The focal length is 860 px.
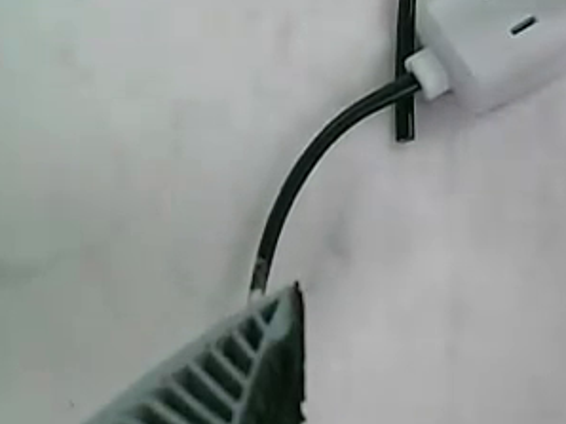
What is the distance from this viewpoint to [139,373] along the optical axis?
202 mm

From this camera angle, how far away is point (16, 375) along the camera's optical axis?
0.206 meters

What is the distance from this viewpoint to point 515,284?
19.5cm

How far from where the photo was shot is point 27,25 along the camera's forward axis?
0.747 ft

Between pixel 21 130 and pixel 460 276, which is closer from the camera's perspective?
pixel 460 276

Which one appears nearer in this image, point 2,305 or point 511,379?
point 511,379

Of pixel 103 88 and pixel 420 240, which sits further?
pixel 103 88

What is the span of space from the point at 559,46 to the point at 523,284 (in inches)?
2.15

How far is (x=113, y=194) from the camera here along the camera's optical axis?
213 mm

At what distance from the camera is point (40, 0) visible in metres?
0.229

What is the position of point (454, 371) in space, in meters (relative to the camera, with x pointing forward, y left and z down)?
(0.192, -0.039, 0.036)

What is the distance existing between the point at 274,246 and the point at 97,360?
0.048m

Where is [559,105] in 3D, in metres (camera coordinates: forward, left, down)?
(0.203, -0.067, -0.026)

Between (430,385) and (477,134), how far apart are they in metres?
0.060

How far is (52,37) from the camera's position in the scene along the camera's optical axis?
226 millimetres

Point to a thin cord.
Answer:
(325, 137)

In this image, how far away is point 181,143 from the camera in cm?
21.4

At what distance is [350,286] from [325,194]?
2.3cm
